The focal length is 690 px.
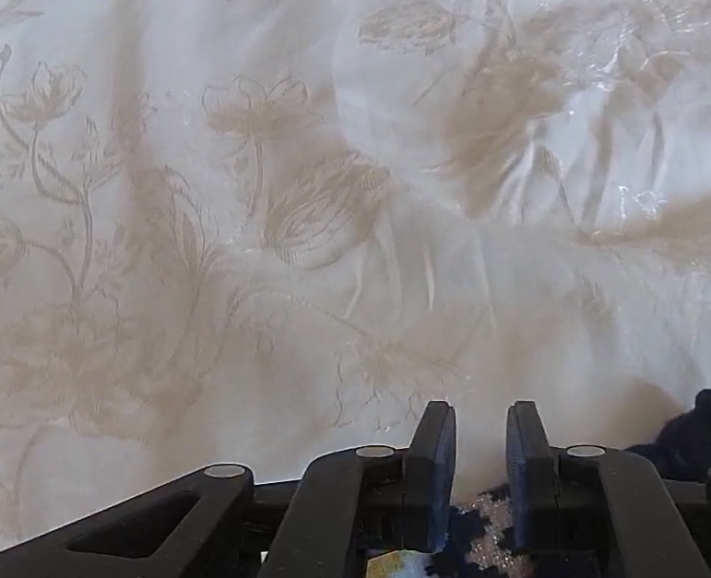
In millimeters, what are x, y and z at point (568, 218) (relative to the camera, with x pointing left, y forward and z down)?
(-81, 254, -27)

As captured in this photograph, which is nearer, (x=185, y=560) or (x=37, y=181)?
(x=185, y=560)

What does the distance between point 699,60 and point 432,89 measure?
15.4 cm

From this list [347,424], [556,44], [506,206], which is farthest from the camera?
[556,44]

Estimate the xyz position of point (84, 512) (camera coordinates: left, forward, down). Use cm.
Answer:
(8.4, 18.8, 6.6)

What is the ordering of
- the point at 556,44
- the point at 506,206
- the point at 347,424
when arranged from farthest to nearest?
the point at 556,44
the point at 506,206
the point at 347,424

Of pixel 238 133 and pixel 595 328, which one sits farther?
pixel 238 133

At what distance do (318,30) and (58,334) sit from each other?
0.201 meters

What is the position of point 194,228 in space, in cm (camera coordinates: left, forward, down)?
(6.1, 25.1, -2.2)

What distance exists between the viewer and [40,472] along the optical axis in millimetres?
194

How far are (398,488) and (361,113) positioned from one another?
217 mm

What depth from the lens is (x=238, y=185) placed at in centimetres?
26.4

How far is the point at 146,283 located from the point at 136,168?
0.058 meters

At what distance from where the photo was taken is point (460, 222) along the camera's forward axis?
242 mm

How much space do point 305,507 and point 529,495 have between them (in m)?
0.034

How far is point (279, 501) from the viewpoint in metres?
0.092

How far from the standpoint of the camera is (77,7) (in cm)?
33.7

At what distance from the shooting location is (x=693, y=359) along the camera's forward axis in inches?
8.68

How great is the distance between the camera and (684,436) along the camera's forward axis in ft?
0.656

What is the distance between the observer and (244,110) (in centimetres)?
29.5

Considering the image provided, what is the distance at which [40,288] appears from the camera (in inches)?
9.35

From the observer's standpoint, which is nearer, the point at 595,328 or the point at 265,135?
the point at 595,328

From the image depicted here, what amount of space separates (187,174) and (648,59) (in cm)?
23.8
